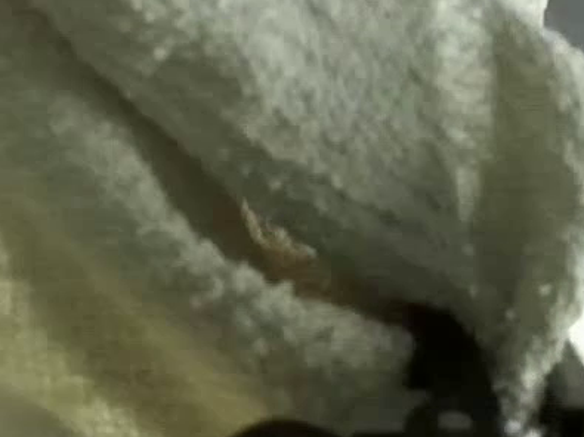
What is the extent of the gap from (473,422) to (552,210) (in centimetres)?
3.4

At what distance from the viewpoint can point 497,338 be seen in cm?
14.9

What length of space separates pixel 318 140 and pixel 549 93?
0.104 feet

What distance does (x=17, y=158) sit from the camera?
15.4cm

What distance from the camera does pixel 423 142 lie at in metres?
0.148

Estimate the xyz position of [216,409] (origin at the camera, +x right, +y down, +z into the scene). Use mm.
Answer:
(-10, 26, 149)

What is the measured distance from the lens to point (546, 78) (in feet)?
0.480

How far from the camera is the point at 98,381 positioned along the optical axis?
154mm

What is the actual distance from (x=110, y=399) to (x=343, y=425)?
3.4cm

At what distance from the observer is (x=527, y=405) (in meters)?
0.147

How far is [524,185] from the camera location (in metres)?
0.147

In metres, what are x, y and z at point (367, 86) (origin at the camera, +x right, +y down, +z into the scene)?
(0.010, -0.018, 0.148)

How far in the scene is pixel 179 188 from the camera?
0.151m

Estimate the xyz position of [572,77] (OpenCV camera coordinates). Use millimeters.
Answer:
(38, -19, 145)

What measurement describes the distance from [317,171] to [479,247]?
0.97 inches

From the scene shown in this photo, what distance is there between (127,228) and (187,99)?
0.020 m

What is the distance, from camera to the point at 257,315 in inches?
5.73
